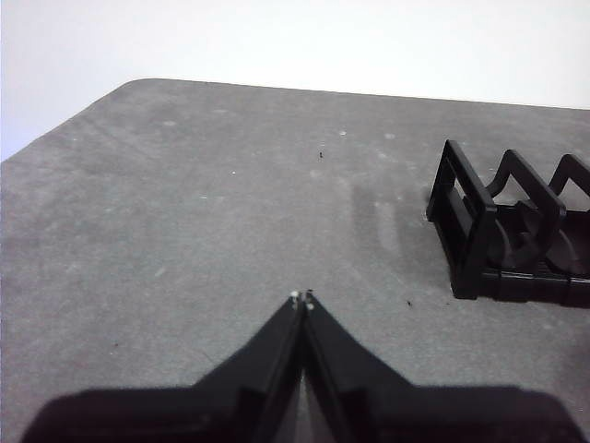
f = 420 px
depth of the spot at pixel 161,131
Approximately 0.548 m.
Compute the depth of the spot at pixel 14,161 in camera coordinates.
It's about 0.458 m away.
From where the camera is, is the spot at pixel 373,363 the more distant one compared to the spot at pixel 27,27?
no
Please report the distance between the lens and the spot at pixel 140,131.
Looks like 0.545 m.
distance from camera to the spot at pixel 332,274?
0.325 m, roughly.
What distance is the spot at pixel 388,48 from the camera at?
Somewhere near 0.712 m.
